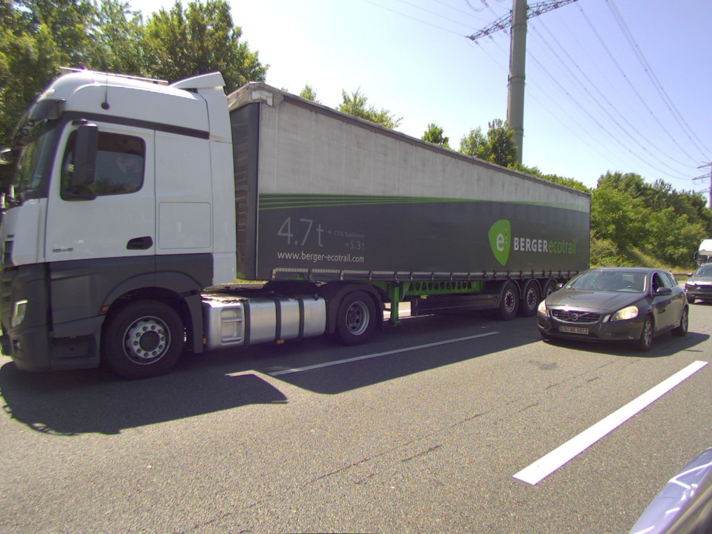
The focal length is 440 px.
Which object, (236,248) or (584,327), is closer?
(236,248)

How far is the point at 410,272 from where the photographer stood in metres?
8.91

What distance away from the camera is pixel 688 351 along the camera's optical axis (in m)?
7.92

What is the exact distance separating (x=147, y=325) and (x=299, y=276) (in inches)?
93.2

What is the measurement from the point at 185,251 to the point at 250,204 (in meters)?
1.32

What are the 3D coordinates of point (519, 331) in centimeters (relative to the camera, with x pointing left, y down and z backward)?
(-353, 135, -987)

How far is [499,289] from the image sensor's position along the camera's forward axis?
11.8 m

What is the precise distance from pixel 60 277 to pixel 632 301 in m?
8.71

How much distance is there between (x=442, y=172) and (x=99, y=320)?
7204 mm

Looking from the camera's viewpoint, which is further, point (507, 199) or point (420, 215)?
point (507, 199)

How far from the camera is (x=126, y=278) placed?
5.19m

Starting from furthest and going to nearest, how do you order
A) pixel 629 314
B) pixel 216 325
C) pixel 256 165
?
pixel 629 314
pixel 256 165
pixel 216 325

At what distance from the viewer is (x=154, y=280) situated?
5410 mm

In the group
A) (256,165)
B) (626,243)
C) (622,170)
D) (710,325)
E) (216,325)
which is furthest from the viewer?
(622,170)

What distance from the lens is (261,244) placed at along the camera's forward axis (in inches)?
258

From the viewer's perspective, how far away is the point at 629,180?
75784 millimetres

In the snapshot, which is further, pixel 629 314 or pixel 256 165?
pixel 629 314

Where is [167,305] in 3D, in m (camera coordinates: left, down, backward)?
(2.48, 0.49, -5.65)

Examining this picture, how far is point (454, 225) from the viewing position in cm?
1004

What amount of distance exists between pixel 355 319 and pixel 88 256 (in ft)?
15.1

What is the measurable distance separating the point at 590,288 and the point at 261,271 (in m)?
7.76

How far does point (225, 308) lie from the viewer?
20.2ft

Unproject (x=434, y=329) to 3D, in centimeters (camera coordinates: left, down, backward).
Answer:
(-173, 132, -993)
